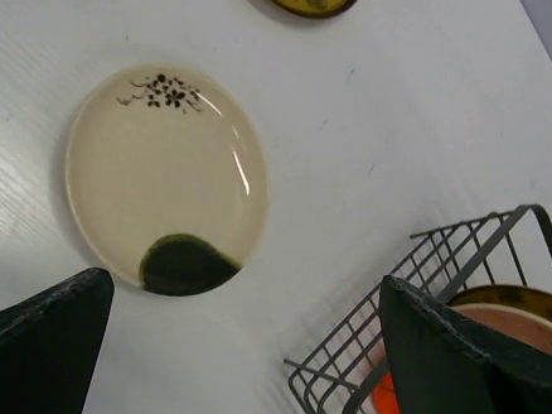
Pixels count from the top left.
With the dish rack at (x=330, y=405) as the reference, the cream plate at (x=168, y=176) lies to the left in the picture.
In this photo, the way the orange plate at (x=383, y=396) must go, left or right, to reach the cream plate at (x=168, y=176) is left.
In image terms, the vertical direction the orange plate at (x=383, y=396) must move to reach the cream plate at (x=168, y=176) is up.
the on-screen vertical direction for getting the cream plate at (x=168, y=176) to the dish rack at (x=330, y=405) is down
